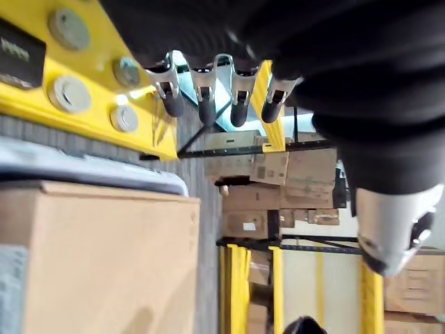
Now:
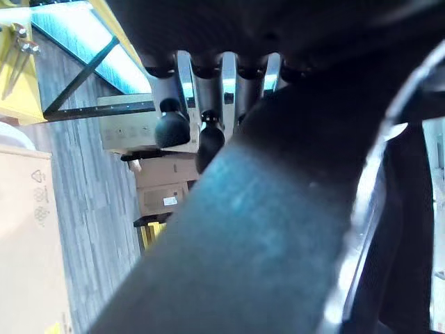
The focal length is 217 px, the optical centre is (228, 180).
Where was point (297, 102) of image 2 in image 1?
out of view
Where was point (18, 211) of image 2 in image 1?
[182, 245]
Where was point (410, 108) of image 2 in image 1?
out of view
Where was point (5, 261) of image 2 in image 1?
[174, 284]
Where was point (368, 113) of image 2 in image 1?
moved
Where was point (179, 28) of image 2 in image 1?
on the gripper
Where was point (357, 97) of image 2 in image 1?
out of view
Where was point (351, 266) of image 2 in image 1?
out of view
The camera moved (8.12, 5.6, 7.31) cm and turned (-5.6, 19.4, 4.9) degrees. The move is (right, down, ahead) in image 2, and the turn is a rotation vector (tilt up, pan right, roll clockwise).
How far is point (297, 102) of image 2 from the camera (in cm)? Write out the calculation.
Same point in image 1: out of view, so can't triangulate
Depth by eye ≈ 5.9 cm
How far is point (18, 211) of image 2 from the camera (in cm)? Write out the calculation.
Same point in image 1: (182, 245)
Lens distortion: small
Corrected for the turn = (182, 245) rotated by (5.6, -19.4, -4.9) degrees = (104, 237)
Parallax in x = 104 - 18 = 86 px
Pixels from centre = 104 - 228 = -124 px
Depth = (focal length * move right - pixels from centre * move ahead) / parallax = (217 * 8.12 - (-124) * 7.31) / 86 = (1762.04 - (-906.44)) / 86 = 2668.48 / 86 = 31.0 cm
